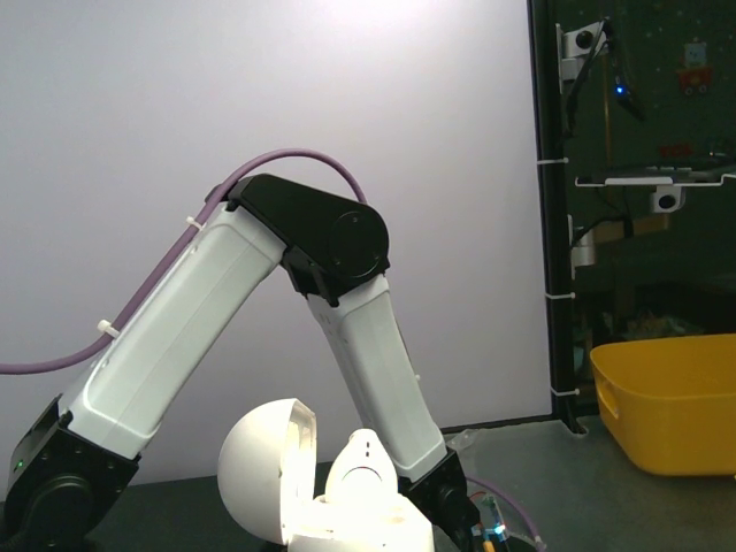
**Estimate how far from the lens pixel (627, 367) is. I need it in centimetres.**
roughly 77.5 cm

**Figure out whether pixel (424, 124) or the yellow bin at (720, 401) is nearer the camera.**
the yellow bin at (720, 401)

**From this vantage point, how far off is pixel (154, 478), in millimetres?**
roughly 824 mm

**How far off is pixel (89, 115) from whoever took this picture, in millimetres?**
roughly 737 mm

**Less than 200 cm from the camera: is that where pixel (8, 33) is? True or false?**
true

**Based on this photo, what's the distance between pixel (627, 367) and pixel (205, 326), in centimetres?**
roughly 67.9 cm

